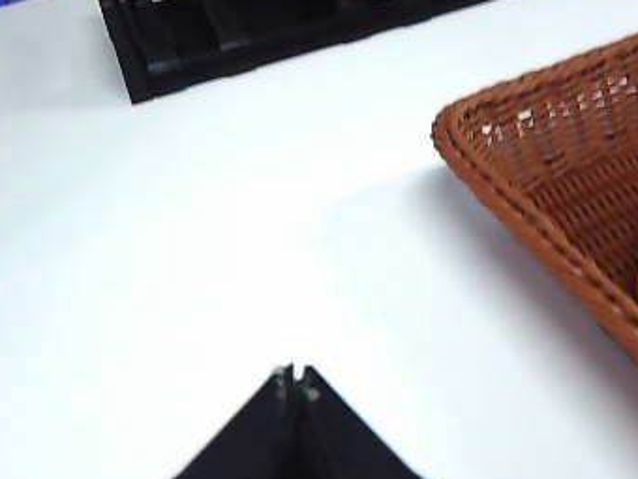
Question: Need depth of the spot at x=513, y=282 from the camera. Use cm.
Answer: 44.3

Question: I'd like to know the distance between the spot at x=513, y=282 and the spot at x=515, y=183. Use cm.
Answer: 6.1

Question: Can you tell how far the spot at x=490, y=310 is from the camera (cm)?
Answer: 43.1

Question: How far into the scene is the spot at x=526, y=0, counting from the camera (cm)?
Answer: 65.4

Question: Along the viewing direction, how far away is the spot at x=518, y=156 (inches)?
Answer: 18.5

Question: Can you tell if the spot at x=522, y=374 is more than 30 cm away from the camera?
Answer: Yes

